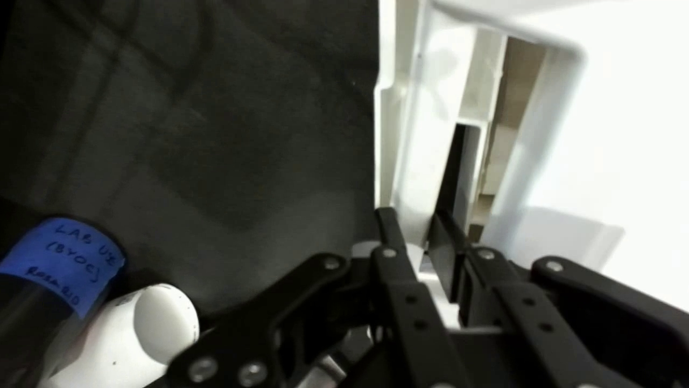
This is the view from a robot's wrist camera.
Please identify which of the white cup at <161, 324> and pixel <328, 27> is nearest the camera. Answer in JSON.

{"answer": "pixel <328, 27>"}

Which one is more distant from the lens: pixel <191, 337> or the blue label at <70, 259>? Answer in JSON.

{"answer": "pixel <191, 337>"}

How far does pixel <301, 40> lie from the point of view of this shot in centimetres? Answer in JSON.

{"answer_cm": 18.0}

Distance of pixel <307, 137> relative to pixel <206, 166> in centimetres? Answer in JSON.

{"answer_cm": 6.2}

